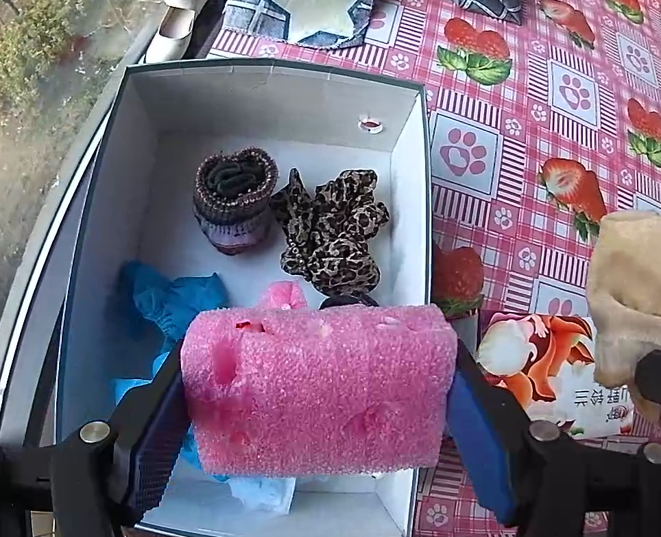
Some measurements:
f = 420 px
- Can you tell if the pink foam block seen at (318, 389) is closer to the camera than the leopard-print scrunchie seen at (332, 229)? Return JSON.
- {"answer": true}
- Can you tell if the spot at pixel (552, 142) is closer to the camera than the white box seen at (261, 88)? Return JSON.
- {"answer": false}
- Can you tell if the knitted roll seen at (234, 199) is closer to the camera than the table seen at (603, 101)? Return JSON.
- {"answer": true}
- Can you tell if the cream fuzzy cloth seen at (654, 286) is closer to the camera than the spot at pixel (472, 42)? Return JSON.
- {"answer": true}
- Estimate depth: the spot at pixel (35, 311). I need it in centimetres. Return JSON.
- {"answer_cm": 63.0}
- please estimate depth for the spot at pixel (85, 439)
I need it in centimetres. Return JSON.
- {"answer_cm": 6.9}
